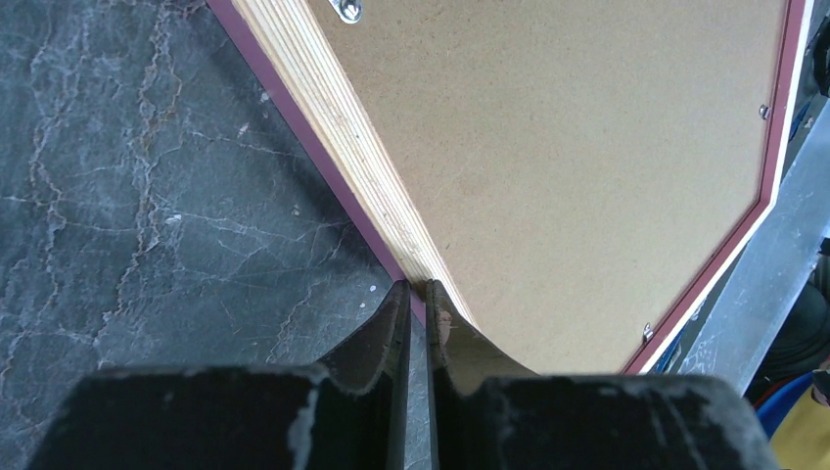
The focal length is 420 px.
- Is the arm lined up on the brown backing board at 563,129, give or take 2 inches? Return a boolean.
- false
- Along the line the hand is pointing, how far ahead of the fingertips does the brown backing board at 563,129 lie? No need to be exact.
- 3 inches
